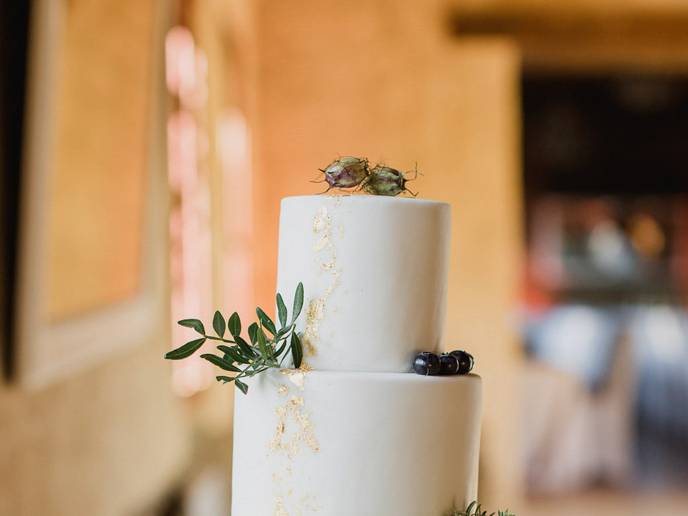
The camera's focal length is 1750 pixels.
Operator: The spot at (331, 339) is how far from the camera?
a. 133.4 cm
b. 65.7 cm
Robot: a. 133.4 cm
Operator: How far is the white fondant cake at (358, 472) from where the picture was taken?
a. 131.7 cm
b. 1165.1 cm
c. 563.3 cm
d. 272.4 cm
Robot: a. 131.7 cm
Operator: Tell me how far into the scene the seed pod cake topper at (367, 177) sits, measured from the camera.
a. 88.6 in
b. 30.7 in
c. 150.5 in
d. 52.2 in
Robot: d. 52.2 in
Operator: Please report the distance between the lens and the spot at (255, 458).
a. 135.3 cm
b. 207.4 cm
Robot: a. 135.3 cm
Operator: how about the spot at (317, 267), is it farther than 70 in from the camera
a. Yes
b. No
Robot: b. No
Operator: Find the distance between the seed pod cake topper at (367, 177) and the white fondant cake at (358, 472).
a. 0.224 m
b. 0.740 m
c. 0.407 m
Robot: a. 0.224 m
